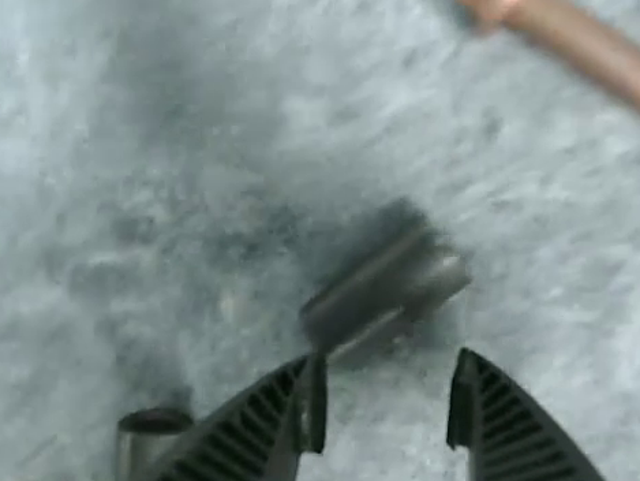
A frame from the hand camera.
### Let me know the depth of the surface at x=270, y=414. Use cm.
10.5 centimetres

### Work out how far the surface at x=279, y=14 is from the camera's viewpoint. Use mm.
141 millimetres

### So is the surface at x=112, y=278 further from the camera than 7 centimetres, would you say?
Yes

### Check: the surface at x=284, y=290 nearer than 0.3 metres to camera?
Yes

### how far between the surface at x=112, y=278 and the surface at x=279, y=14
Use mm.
75 millimetres

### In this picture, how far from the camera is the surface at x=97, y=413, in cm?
16.1 centimetres

